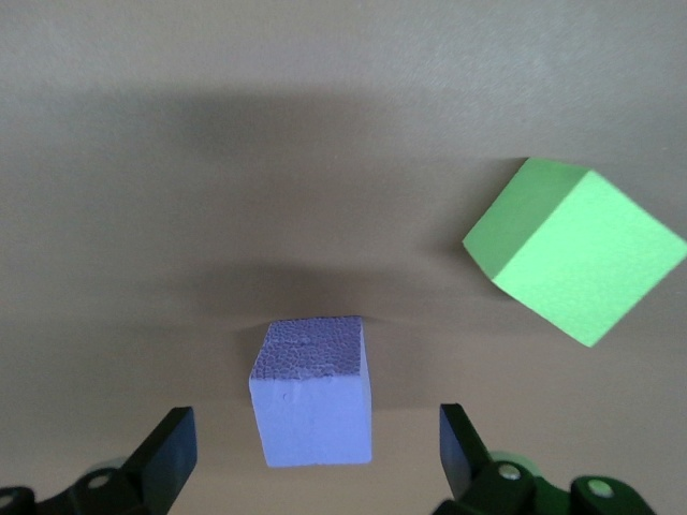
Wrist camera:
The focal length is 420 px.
Within 1 inch, is the end effector aimed at the purple block at (313, 392)? Return a boolean.
True
find the forward offset of the purple block at (313, 392) from the fingertips along the gripper's pointing direction
1.7 inches.
